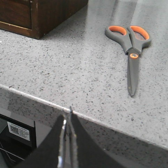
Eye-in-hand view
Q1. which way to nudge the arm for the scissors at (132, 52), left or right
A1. Right.

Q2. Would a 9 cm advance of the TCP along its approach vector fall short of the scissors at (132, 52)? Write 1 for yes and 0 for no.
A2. 1

